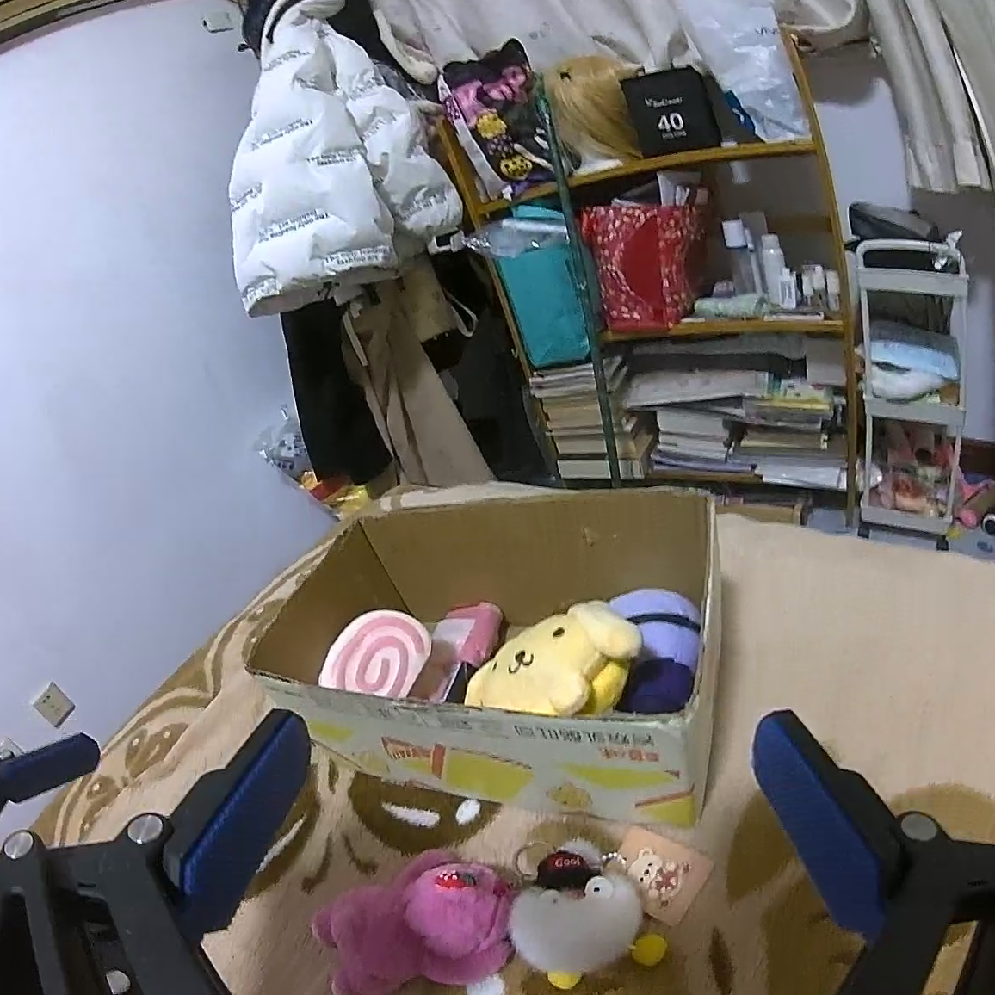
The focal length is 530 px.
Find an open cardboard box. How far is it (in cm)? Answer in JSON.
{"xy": [535, 762], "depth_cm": 22.5}
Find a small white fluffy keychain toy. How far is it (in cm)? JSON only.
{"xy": [578, 925], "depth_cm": 19.3}
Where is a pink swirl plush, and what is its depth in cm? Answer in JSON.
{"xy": [376, 658], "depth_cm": 29.9}
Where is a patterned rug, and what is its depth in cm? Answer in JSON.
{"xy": [923, 645], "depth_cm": 27.2}
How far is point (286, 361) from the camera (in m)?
1.199
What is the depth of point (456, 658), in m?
0.343
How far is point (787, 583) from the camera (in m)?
0.357
